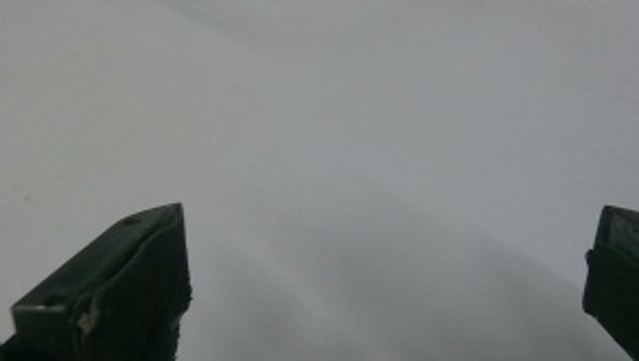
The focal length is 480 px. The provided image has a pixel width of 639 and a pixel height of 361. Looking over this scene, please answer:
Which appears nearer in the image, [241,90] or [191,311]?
[191,311]

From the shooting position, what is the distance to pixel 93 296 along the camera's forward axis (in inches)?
2.51

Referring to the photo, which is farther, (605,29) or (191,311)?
(605,29)

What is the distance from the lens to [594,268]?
0.08 m

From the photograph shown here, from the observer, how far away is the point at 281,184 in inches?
6.89

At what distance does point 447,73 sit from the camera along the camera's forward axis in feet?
0.70

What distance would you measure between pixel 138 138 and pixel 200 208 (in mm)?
49

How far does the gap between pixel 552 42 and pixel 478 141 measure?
81mm

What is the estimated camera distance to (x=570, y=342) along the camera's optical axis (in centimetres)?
12.8

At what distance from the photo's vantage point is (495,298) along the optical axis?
0.456 feet

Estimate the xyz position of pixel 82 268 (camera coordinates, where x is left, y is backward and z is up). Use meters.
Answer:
(0.034, -0.069, -0.013)

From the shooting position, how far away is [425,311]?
0.14 m

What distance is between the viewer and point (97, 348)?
0.209 feet

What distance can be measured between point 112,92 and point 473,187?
0.529 ft

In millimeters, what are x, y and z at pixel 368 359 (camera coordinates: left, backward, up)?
(-14, -130, -50)

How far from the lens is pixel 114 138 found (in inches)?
7.78

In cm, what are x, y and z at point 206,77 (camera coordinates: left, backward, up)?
(5.1, -22.2, 4.7)

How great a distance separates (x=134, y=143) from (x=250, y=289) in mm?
86

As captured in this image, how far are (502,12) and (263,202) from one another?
165mm

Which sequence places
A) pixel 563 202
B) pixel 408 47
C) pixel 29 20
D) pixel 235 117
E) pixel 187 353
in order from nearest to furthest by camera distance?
pixel 187 353 < pixel 563 202 < pixel 235 117 < pixel 408 47 < pixel 29 20

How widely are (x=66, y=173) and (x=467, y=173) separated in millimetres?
152

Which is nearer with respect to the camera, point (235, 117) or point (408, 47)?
point (235, 117)

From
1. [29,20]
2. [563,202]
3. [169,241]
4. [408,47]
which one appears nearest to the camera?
[169,241]
